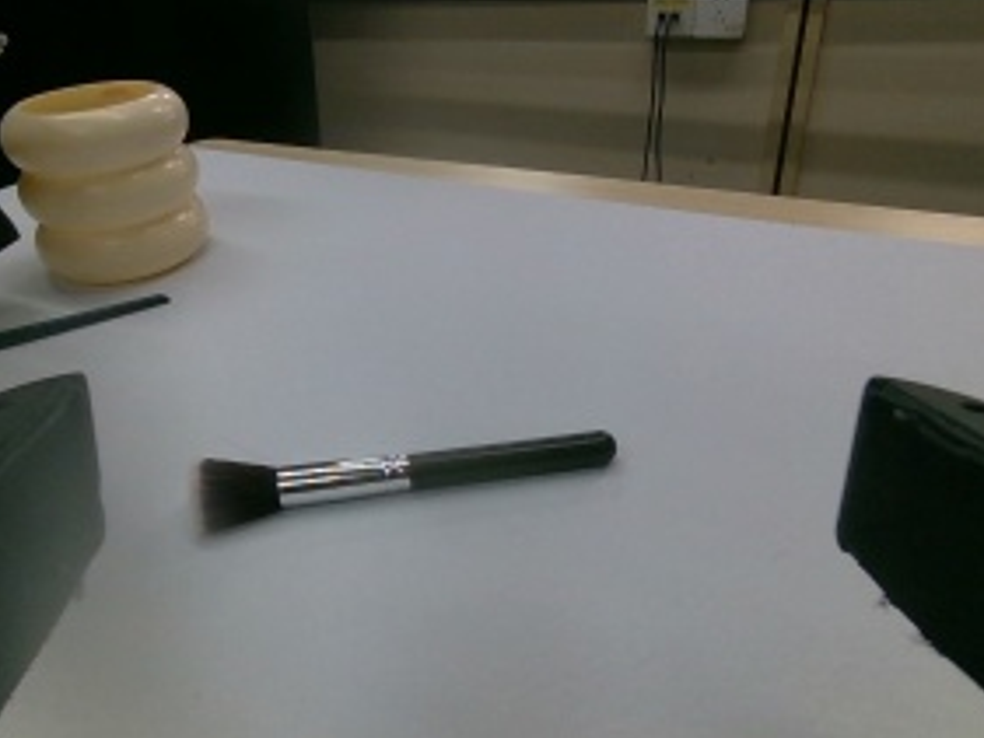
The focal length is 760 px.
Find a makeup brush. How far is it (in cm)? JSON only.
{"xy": [246, 491], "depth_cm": 26.2}
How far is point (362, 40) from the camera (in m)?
1.707
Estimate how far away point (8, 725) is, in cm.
20.3
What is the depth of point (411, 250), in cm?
45.1
